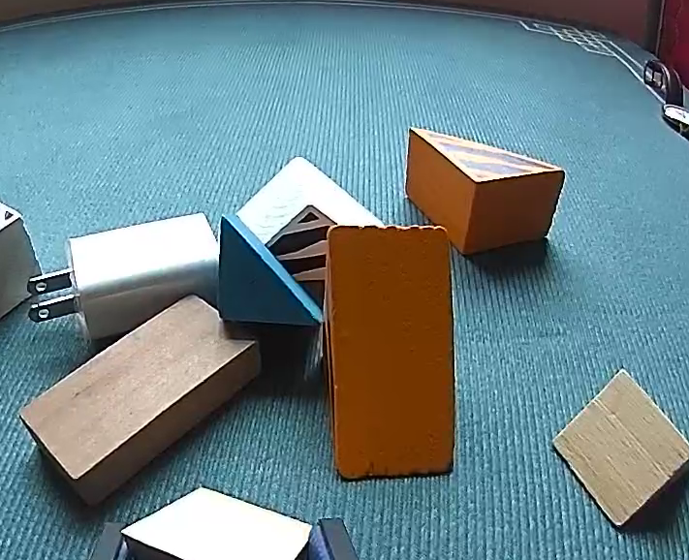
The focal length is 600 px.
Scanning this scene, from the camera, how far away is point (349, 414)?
5.30 inches

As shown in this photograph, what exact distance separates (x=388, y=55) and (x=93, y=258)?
25.9 centimetres

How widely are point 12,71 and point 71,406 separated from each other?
1.077 feet

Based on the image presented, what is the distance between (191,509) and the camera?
0.11 meters

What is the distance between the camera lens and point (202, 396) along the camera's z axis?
0.14 metres

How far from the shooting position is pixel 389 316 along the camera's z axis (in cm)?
13.7

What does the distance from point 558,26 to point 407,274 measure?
1.419 feet

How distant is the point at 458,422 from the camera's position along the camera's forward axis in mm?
149

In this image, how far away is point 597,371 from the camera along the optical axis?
0.545 ft

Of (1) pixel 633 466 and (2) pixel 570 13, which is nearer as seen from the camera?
(1) pixel 633 466

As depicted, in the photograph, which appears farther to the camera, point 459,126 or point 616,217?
point 459,126

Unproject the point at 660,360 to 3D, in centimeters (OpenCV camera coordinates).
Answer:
(10.3, 2.1, 17.2)

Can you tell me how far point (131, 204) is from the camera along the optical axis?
217 millimetres

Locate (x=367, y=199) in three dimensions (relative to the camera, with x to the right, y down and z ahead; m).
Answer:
(0.009, -0.031, 0.225)

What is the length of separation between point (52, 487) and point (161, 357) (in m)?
0.04

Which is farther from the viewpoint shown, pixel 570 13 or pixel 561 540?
pixel 570 13

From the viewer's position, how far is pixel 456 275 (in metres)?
0.19
